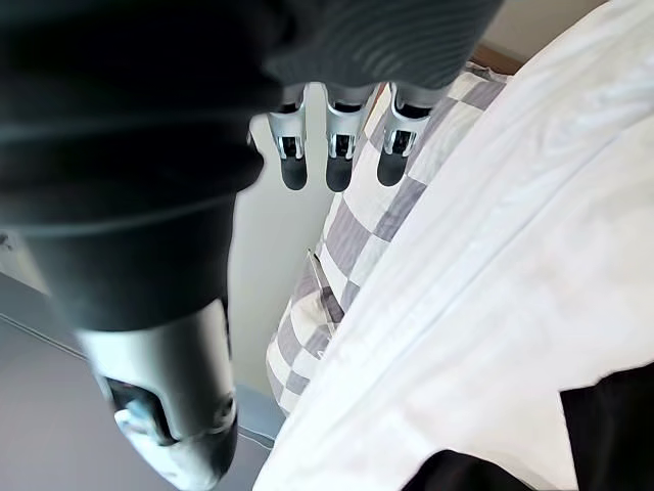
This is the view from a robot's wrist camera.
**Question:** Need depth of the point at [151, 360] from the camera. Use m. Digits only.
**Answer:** 0.062

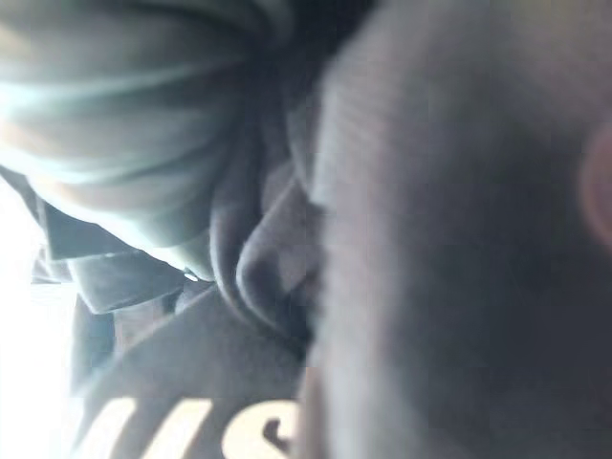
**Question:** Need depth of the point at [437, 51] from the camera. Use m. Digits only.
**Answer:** 0.042

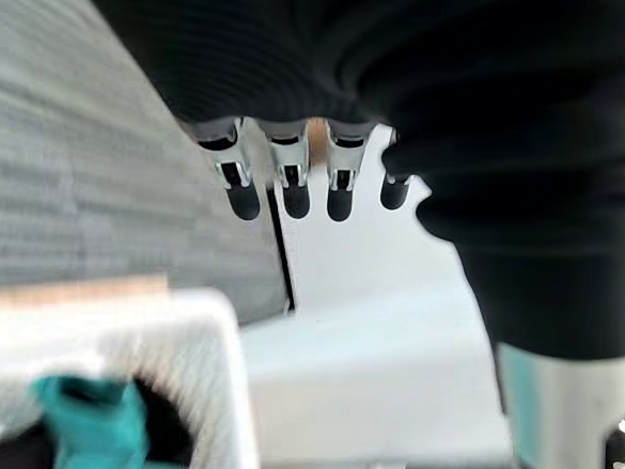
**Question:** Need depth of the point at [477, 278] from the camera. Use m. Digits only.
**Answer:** 0.067

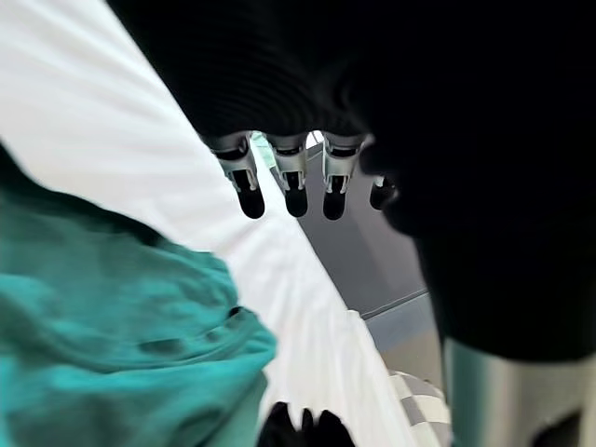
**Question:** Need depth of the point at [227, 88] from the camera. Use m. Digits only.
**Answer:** 0.072

